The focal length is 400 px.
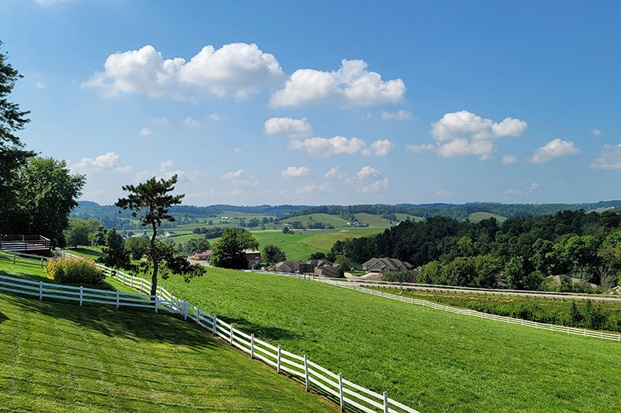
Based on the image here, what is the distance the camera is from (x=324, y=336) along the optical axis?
2216 cm

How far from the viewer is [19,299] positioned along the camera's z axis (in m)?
17.4

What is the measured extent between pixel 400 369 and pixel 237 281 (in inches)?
962

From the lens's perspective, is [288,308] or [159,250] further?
[288,308]

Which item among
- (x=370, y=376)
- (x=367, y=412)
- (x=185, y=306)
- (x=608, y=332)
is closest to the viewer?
(x=367, y=412)

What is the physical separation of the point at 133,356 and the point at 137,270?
10250 mm

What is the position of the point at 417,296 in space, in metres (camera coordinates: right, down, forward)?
(18.36, 15.49, 68.94)

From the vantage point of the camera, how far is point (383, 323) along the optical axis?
28.7 m

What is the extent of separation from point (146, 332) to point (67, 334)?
3603 millimetres

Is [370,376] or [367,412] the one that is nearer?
[367,412]

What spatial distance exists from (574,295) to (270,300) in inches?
2373

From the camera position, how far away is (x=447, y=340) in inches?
1017

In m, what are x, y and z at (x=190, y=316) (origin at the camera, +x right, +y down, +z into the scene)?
(-6.49, 5.97, 21.69)

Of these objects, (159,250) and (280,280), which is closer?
(159,250)

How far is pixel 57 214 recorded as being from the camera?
4456 centimetres

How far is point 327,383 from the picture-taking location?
610 inches

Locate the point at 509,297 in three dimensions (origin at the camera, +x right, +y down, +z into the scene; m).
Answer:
(33.33, 15.33, 67.06)

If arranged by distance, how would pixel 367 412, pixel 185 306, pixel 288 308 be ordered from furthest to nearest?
pixel 288 308
pixel 185 306
pixel 367 412

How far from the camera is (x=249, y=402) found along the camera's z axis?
39.9 feet

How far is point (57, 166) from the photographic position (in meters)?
45.9

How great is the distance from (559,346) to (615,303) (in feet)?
140

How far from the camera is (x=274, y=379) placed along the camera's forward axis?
50.0 ft

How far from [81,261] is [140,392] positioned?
53.8 ft
